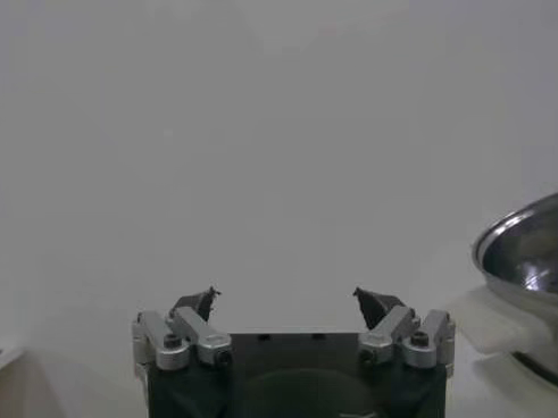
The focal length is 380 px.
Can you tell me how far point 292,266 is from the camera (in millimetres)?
617

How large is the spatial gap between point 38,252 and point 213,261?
0.288m

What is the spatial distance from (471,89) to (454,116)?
0.048 metres

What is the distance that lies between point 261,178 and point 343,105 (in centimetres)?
17.1

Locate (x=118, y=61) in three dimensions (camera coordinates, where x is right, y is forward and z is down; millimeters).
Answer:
(-247, 563, -226)

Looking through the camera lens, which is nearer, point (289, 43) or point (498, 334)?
point (498, 334)

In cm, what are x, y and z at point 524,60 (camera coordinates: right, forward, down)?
(37.6, 58.3, -22.7)

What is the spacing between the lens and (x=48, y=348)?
2.028ft

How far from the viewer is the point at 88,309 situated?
0.612m

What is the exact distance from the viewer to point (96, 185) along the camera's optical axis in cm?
58.6

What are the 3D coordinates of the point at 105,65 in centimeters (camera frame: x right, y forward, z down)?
(-26.8, 56.3, -22.1)

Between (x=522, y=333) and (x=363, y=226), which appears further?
(x=363, y=226)

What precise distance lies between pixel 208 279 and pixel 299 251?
158 millimetres

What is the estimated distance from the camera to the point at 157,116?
0.577 m

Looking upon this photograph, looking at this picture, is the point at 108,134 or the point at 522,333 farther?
the point at 108,134

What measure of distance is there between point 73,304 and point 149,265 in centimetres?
14.8

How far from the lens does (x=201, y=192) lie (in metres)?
0.596

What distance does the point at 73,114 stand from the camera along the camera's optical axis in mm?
569

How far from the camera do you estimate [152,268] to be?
60.9 cm

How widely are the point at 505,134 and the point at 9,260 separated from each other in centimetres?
82.5

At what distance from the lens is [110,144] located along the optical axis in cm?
57.9
